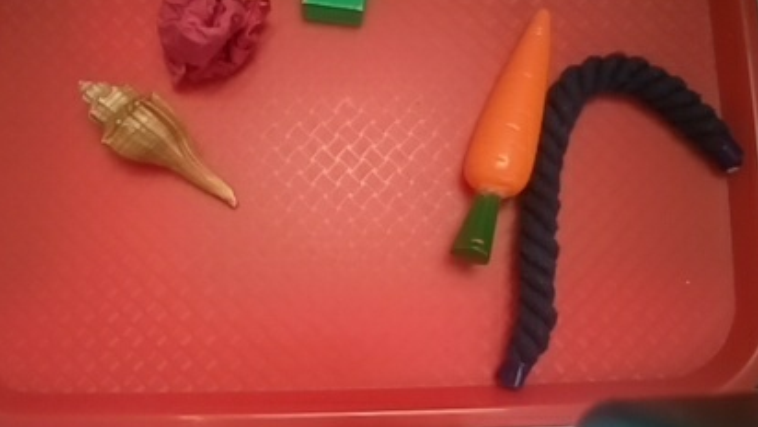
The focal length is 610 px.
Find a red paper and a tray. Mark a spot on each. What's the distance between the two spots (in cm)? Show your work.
Red paper: pixel (212, 23), depth ≈ 26.3 cm
Tray: pixel (254, 343), depth ≈ 27.9 cm
Offset across the image ≈ 14.3 cm
Depth offset = 27.9 - 26.3 = 1.6 cm
Straight-line distance = √(offset across the image² + depth offset²) = √(14.3² + 1.6²) = 14.4 cm
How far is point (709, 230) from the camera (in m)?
0.288
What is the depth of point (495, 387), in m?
0.278
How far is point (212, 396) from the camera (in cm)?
27.5
